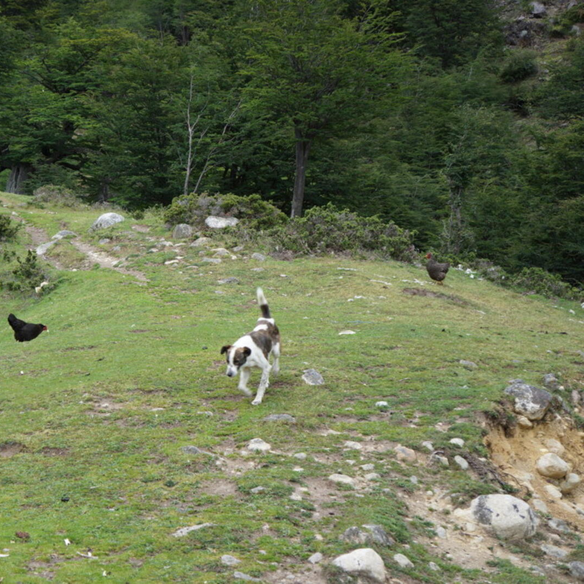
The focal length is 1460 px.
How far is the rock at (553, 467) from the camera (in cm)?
820.0
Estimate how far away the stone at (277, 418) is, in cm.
940.0
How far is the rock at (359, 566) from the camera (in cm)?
600.0
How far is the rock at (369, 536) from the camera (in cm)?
750.0
